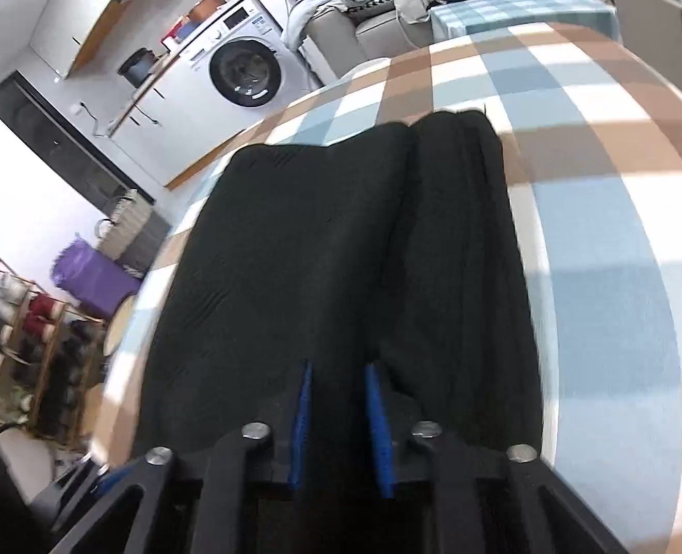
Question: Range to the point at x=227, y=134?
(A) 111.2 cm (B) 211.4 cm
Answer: B

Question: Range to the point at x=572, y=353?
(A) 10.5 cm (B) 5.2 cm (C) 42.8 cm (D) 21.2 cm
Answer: A

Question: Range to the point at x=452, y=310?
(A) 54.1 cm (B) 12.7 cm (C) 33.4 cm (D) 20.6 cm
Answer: B

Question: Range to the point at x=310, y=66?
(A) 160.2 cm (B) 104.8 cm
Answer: A

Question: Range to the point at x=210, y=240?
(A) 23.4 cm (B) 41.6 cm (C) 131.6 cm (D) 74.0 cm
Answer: A

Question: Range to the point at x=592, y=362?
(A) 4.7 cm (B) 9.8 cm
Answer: B

